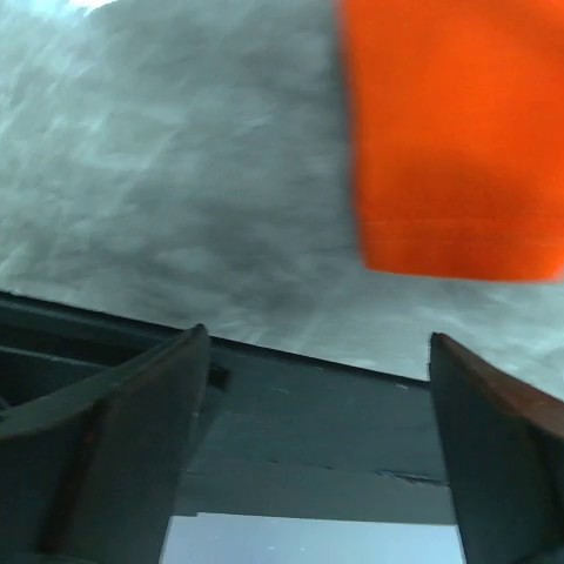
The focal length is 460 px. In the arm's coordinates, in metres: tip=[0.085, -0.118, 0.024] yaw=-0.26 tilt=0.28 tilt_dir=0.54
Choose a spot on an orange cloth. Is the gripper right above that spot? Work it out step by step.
Orange cloth: at (518, 123)
Going straight down, the gripper lands at: (308, 298)
Error right in the picture: about 0.061 m
Error up in the picture: about 0.063 m
Picture right, in the arm's axes = (cos(yaw), sin(yaw)) = (cos(-0.26), sin(-0.26)) = (0.966, -0.257)
Picture up, in the arm's axes = (-sin(yaw), cos(yaw)) = (0.257, 0.966)
Move = error right * picture right + error up * picture up = 0.061 * (0.966, -0.257) + 0.063 * (0.257, 0.966) = (0.075, 0.045) m
New position = tip + move = (0.085, -0.118) + (0.075, 0.045) = (0.160, -0.073) m
Length of the move = sqrt(0.075^2 + 0.045^2) = 0.087 m
Lined up (within 0.02 m)? 0.087 >= 0.02, so no
